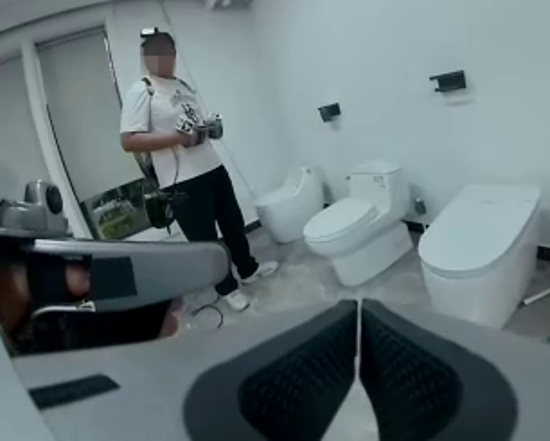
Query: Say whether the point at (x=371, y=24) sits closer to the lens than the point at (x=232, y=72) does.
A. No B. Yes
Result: B. Yes
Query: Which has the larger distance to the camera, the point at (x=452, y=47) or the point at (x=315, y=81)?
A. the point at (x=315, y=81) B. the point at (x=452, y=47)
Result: A. the point at (x=315, y=81)
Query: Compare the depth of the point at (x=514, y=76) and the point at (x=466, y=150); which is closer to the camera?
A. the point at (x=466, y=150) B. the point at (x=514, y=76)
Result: B. the point at (x=514, y=76)
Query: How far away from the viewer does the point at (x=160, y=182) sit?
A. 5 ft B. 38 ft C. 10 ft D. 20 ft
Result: A. 5 ft
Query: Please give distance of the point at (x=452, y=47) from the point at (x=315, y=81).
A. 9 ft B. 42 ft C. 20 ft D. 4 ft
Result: D. 4 ft
